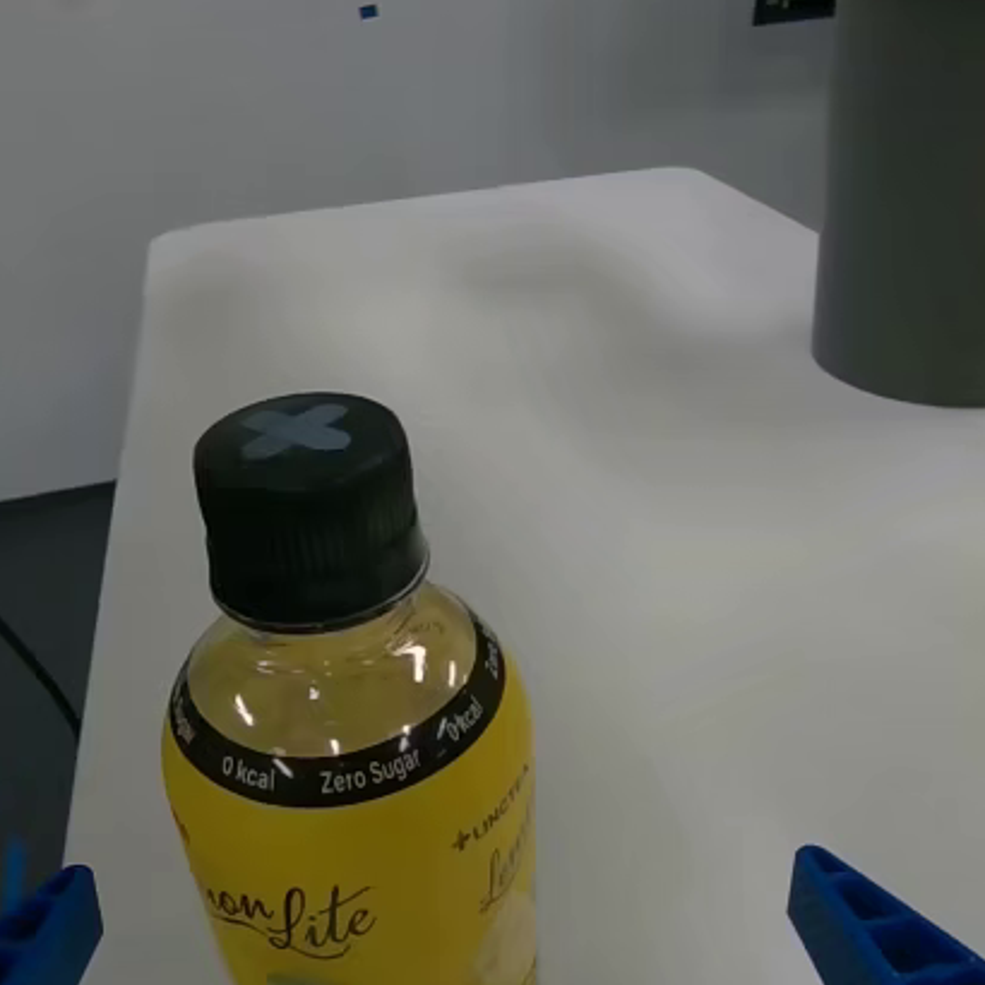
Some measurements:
If the gray cup must leave the photo by the nearest side, which way does it travel, right or left?

right

Stretching a string straight from the camera to each, which of the bottle @ (351, 791) or the gray cup needs more string?

the gray cup

Which side of centre would the gray cup appear on in a copy of this photo wrongly mirrored left-to-right twice, left or right?

right

In a list sorted by decreasing x-coordinate, would an object exactly at the image centre come before or after the black cap @ (289, 510)?

before

Someone mistakenly called the bigger of these two the smaller one. Which did they call smaller, the bottle @ (351, 791) or the black cap @ (289, 510)?

the bottle

If a scanner read this picture from top to bottom, which of the black cap @ (289, 510) or the bottle @ (351, 791) would get scanned first?

the black cap

